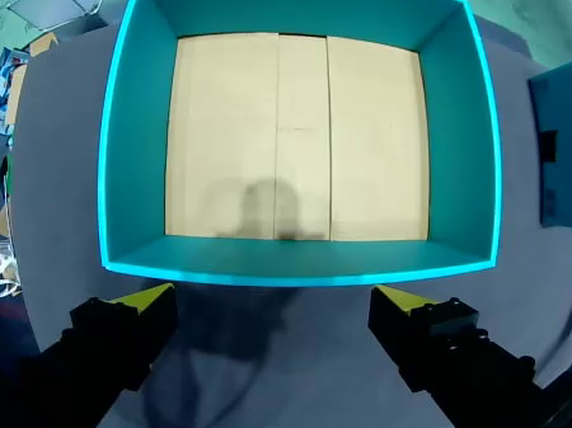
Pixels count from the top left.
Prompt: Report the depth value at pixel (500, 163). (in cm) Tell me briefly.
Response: The camera sees pixel (500, 163) at a depth of 20.0 cm.

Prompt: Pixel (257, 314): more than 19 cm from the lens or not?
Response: yes

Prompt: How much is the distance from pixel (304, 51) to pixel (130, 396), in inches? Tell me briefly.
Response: The 3D distance between pixel (304, 51) and pixel (130, 396) comes to 25.8 in.

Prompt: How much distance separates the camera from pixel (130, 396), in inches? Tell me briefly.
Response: Relative to the camera, pixel (130, 396) sits at a depth of 14.2 in.

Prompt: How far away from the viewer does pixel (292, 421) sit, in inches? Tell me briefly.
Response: From the lens, pixel (292, 421) is about 14.6 in away.

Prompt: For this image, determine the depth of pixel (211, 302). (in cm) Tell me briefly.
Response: The depth of pixel (211, 302) is 34.4 cm.

